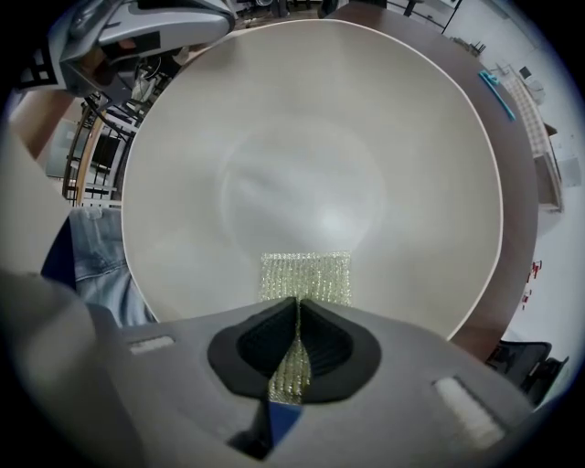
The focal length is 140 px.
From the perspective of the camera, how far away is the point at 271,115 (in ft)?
0.41

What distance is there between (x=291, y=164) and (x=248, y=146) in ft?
0.17

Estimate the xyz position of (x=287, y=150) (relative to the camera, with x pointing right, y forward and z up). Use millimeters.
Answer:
(-7, 128, 80)

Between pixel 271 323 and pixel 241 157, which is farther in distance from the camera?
pixel 241 157

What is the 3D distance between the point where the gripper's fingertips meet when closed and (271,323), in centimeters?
3.6

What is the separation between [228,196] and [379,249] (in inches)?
6.10

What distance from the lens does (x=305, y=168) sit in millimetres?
127

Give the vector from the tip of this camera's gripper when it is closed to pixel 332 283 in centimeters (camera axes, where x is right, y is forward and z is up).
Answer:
(4.1, 1.0, 0.6)

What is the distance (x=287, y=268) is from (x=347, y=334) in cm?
7.6

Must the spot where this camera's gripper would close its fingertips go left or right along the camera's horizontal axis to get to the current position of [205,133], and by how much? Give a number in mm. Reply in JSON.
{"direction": "left", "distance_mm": 94}

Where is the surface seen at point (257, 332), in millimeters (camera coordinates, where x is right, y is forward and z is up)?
(-19, 62, -53)

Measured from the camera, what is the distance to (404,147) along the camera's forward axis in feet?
0.36

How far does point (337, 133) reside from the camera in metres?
0.12

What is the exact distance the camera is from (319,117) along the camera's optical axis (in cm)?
12.5

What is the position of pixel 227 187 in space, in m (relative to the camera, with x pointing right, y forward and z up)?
(-0.068, 0.129, 0.043)

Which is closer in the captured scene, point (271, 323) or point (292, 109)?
point (271, 323)

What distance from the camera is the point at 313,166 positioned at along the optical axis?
0.418 ft

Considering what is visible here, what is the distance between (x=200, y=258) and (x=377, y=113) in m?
0.24

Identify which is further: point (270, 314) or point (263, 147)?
point (263, 147)

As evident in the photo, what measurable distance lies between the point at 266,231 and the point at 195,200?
8.9 cm

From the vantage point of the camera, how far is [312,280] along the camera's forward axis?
0.12m

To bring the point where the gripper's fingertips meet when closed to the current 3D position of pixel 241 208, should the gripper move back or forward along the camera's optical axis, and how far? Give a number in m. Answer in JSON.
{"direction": "forward", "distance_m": 0.022}

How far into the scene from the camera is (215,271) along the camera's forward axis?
130mm

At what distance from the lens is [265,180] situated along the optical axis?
128mm

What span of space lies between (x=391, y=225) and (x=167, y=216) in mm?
245
